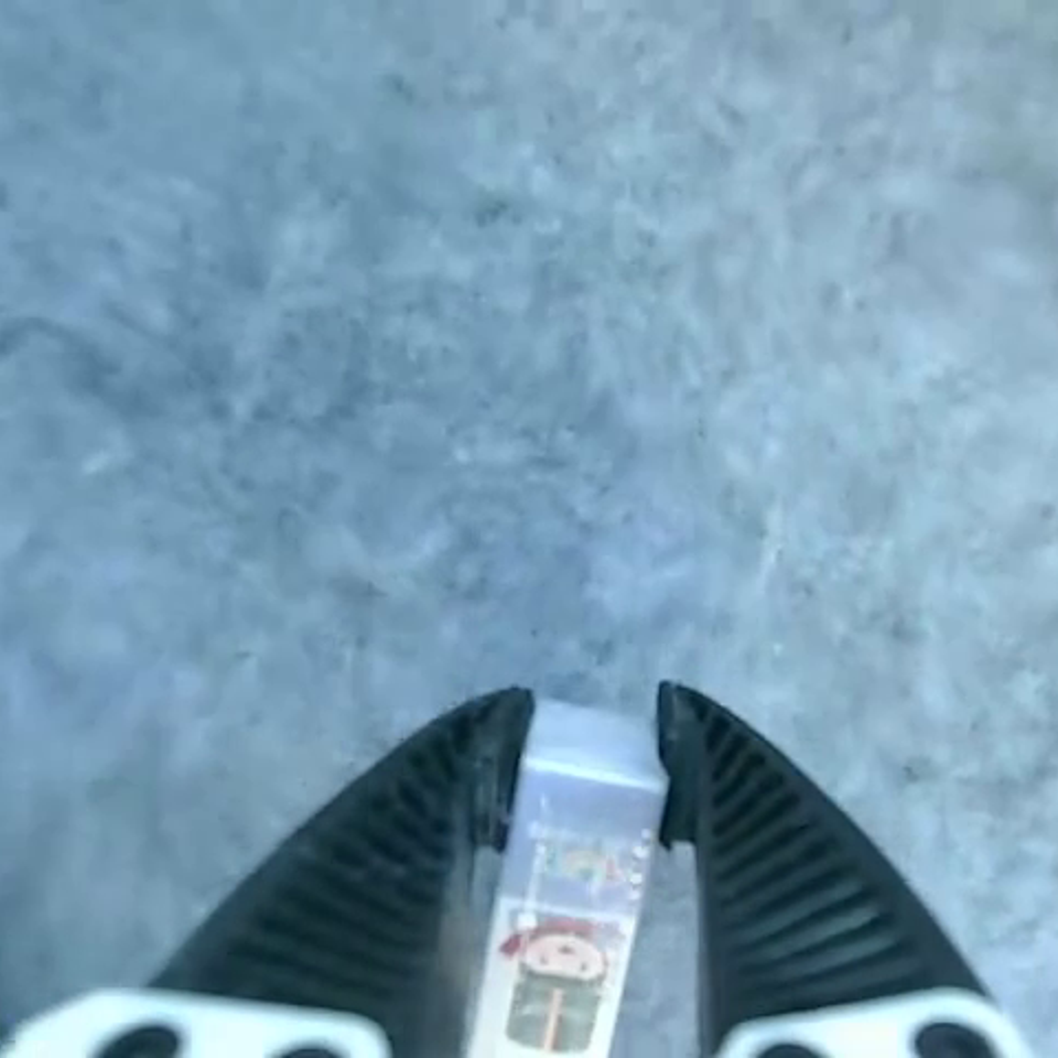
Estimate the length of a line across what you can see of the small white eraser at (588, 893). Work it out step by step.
Actual span ~ 1.7 cm
Edges: (500, 876), (641, 904)
Span in pixels = sqrt((641 - 500)**2 + (904 - 876)**2) = 144 px
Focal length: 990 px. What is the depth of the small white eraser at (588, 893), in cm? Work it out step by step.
Distance from the camera = focal length * actual span / span in pixels = 990 * 1.7 / 144 = 11.7 cm
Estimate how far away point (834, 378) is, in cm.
14.2
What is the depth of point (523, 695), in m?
0.127
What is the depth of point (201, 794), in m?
0.152
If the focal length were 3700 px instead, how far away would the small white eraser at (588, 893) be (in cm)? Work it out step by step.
Distance from the camera = focal length * actual span / span in pixels = 3700 * 1.7 / 144 = 43.7 cm
